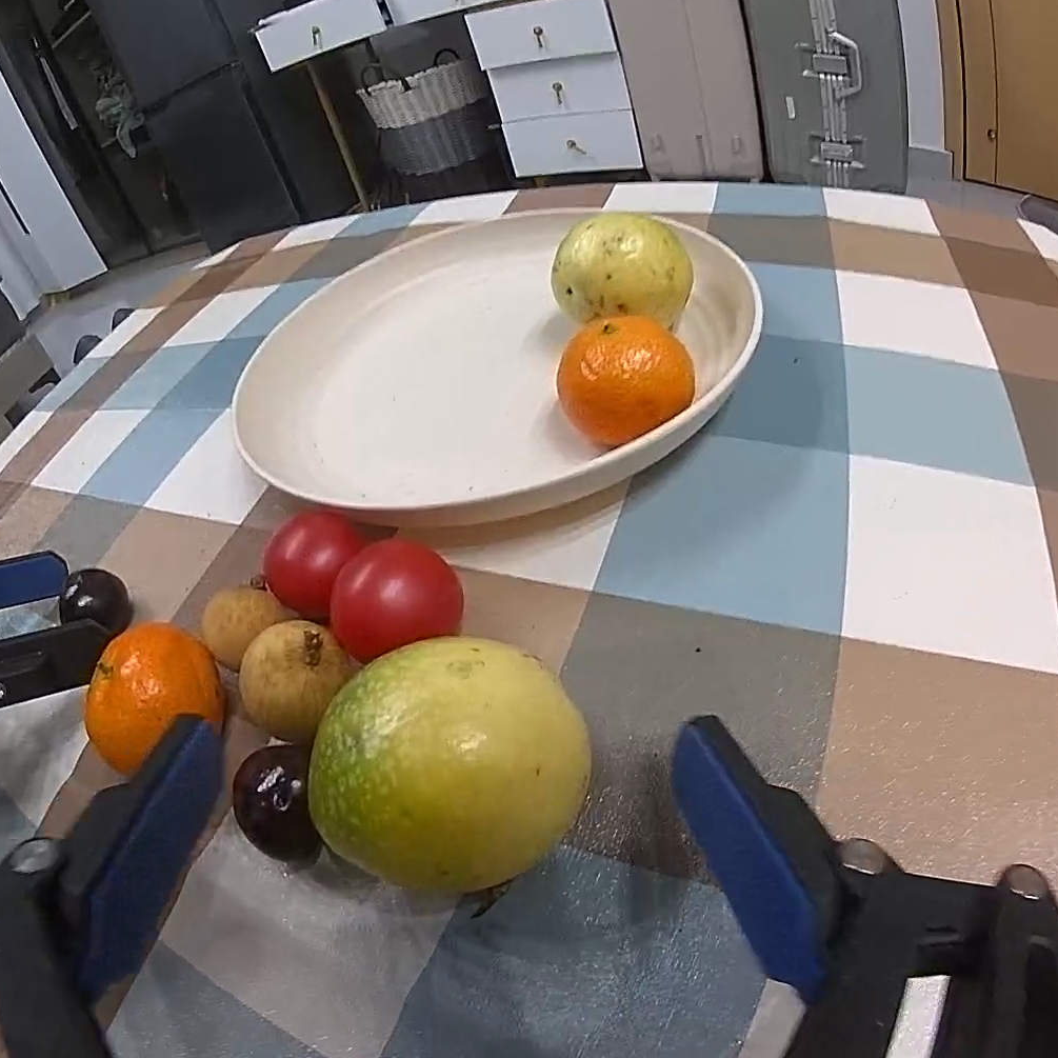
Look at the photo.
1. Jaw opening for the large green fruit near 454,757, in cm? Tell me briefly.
5.0 cm or so.
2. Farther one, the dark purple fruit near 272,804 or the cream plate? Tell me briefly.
The cream plate is farther.
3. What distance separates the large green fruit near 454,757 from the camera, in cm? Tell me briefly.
It's 10.1 cm away.
